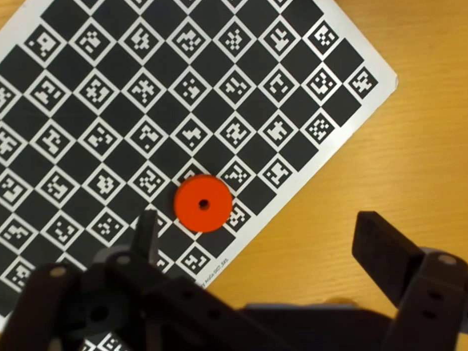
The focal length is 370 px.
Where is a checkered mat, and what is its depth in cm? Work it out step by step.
Position in the image: (26, 110)
Opposite edges: (3, 28), (238, 253)
Size in the image = √((238 - 3)² + (253 - 28)²) = 325 px
True size ≈ 19.9 cm
Distance = focal length × true size / size in the image = 370 × 19.9 / 325 = 22.7 cm
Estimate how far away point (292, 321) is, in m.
0.091
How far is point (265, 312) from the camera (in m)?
0.095
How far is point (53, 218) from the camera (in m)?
0.232
